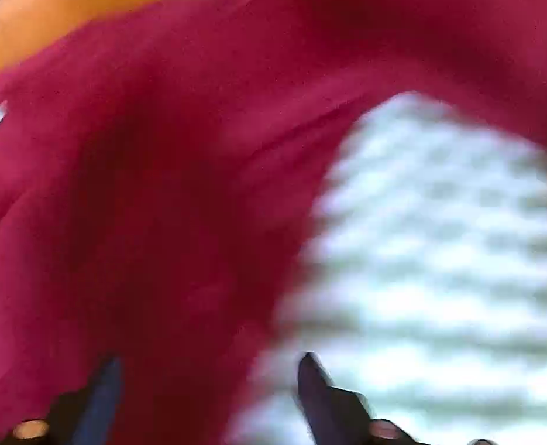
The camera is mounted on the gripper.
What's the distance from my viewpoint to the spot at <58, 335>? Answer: 16.7 centimeters
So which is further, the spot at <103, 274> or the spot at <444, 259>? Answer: the spot at <103, 274>
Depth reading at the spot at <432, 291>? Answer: 14.7 centimeters
